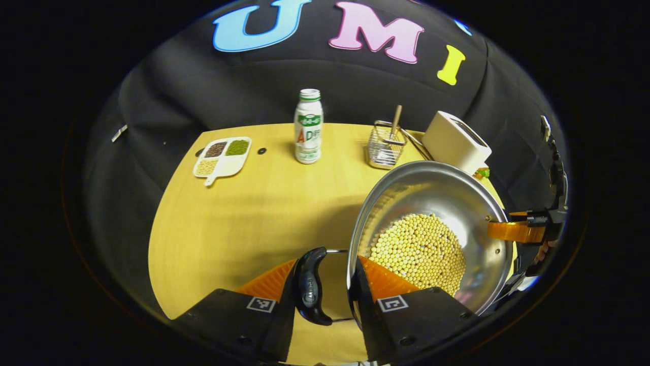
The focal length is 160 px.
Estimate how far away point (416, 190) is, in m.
0.202
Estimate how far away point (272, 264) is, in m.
0.239
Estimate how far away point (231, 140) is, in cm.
42.1
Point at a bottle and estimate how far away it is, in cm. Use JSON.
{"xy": [307, 116], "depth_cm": 29.1}
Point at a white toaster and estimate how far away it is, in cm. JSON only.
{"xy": [457, 146], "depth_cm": 33.6}
